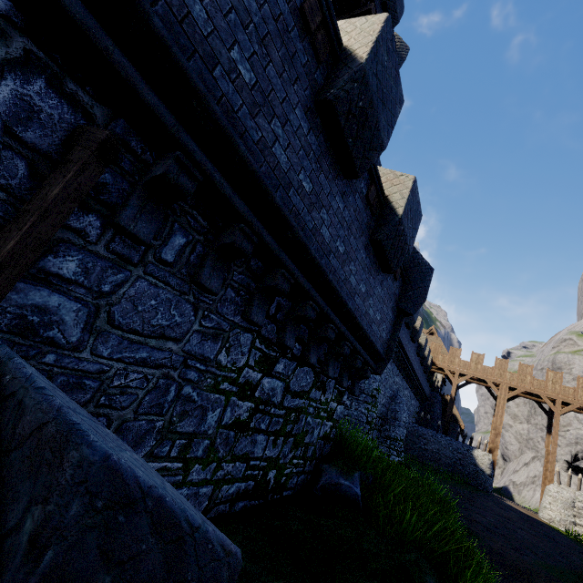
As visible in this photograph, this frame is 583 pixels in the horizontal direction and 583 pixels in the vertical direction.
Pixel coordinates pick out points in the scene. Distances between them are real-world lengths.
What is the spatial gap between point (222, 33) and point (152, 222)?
71.8 inches

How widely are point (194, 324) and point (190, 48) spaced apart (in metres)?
2.64

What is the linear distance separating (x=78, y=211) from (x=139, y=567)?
2.41 meters

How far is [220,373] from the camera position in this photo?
12.9 feet

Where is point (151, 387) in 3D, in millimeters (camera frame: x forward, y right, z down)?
(3135, -1504, 1033)

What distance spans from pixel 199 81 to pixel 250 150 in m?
0.79

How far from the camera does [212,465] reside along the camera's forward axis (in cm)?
408

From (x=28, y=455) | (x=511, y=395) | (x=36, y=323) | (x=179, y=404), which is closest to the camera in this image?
(x=28, y=455)

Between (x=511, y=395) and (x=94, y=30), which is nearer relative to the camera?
(x=94, y=30)

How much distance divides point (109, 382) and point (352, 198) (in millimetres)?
4507

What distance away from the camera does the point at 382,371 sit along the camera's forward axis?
827 cm

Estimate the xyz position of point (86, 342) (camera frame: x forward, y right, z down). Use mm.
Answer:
(2557, -1802, 443)

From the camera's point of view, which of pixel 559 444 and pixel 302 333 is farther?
pixel 559 444

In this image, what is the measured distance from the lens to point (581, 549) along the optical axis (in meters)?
16.2

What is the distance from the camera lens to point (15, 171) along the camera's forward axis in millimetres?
2035

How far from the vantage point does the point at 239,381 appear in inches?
167

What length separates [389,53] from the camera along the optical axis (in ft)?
14.2

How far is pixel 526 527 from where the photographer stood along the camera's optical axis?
56.0 ft

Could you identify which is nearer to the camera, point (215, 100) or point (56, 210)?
point (56, 210)

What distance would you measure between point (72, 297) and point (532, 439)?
71.1 m

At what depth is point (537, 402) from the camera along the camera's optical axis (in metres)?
28.6

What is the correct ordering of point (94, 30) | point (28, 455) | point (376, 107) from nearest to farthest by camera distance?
point (28, 455) < point (94, 30) < point (376, 107)

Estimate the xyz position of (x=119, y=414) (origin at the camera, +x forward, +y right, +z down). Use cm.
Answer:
(290, -171, 123)
